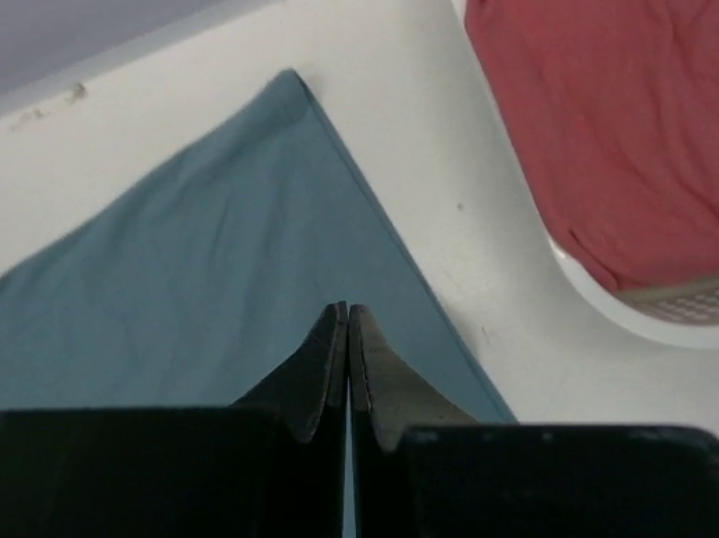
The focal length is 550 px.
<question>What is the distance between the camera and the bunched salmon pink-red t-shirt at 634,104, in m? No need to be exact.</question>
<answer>0.28 m</answer>
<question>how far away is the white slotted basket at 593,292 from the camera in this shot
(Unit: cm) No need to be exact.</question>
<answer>27 cm</answer>
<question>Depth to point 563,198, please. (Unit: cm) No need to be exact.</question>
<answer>27 cm</answer>
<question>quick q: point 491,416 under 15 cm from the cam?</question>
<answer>no</answer>
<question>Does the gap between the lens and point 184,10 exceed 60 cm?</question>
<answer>no</answer>
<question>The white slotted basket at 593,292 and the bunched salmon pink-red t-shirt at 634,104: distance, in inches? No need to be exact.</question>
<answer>4 in</answer>
